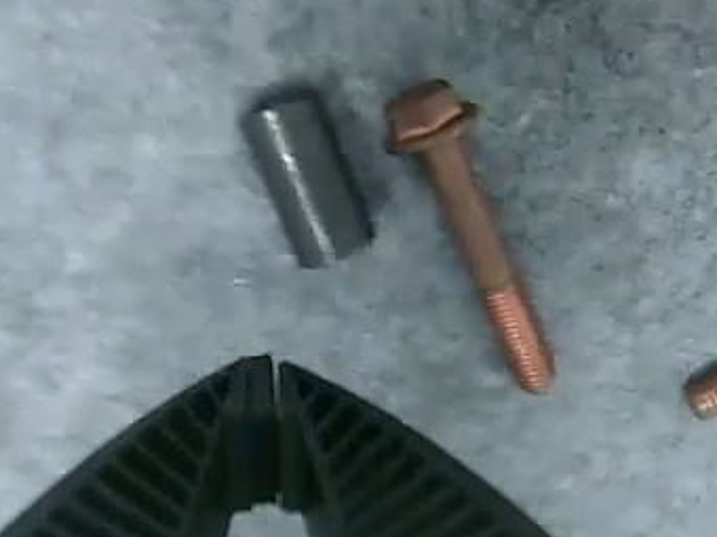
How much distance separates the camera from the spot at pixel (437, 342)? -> 21.9 cm
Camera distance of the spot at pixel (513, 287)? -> 20.9 cm
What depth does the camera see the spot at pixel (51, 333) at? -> 20.4 cm
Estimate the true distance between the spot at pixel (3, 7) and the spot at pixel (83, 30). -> 1.6 cm
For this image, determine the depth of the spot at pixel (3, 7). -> 18.6 cm
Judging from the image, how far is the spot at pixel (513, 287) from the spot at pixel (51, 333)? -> 10.0 cm
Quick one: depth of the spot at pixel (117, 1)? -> 18.9 cm
